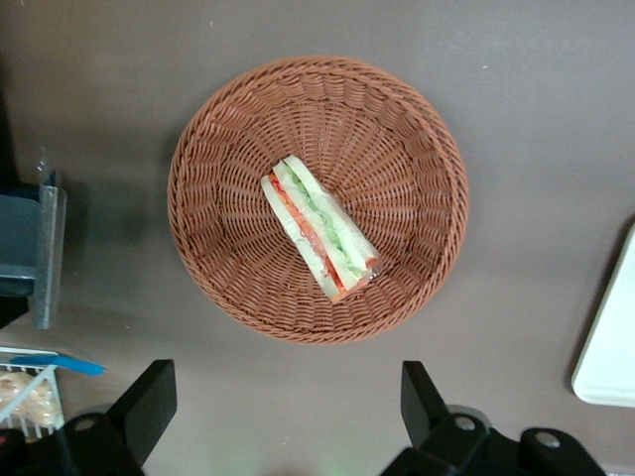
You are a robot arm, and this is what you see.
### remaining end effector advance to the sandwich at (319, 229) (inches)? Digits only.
7.2

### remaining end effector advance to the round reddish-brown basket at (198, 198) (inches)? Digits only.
9.9

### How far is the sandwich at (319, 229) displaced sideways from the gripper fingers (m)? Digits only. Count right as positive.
0.013

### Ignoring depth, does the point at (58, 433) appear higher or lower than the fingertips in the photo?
lower

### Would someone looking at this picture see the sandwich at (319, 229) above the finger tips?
yes

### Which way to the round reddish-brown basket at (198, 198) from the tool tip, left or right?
left

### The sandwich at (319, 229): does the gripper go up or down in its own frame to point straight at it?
up

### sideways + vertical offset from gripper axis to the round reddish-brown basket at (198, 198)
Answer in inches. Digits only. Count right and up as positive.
(-4.4, 2.3)

